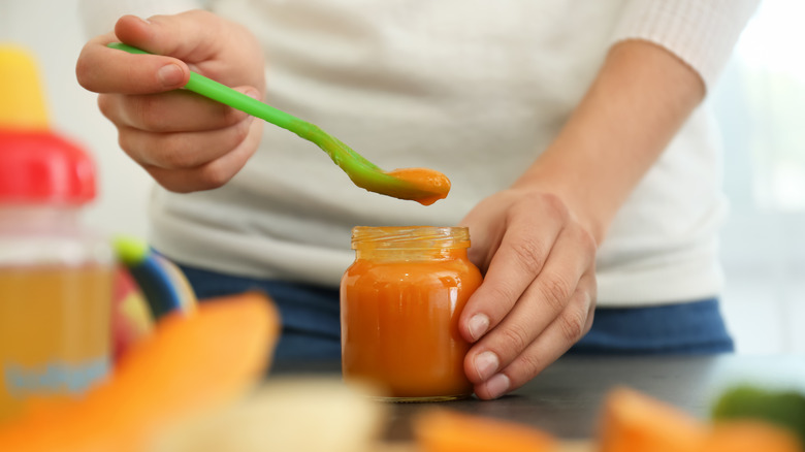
physical length of the green plastic spoon at 331,144 (millimeters): 148
length (the jar of orange baby food at 407,311) (millimeters): 66
